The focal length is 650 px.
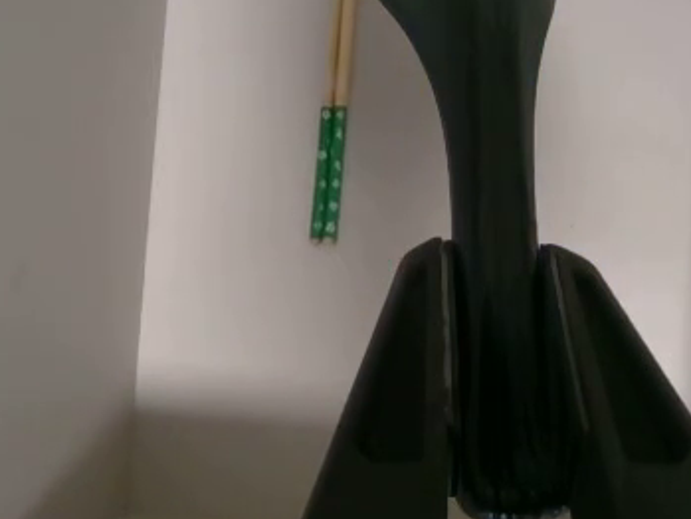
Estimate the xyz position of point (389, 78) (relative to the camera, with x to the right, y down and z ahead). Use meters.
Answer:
(0.023, -0.090, 0.325)

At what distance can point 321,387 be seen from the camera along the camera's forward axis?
33.8cm

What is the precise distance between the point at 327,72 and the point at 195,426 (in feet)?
0.644

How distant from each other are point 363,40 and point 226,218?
113 mm

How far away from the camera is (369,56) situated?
1.080 feet

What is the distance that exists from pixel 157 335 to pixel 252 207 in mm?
86

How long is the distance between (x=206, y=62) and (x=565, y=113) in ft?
0.599

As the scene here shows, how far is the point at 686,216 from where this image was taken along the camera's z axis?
0.976 feet

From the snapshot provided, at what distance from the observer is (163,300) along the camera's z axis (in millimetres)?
354

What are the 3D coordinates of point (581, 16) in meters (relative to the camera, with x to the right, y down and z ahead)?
(0.115, -0.119, 0.306)

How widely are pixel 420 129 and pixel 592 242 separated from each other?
0.334ft

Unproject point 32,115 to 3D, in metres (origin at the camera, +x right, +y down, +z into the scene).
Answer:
(-0.116, -0.054, 0.268)

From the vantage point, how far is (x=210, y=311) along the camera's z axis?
13.67 inches

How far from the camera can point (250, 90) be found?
0.341 m

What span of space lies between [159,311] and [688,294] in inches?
10.64

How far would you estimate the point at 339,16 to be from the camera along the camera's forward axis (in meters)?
0.332

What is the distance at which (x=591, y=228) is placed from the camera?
1.001ft

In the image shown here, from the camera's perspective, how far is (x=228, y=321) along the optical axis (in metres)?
0.345
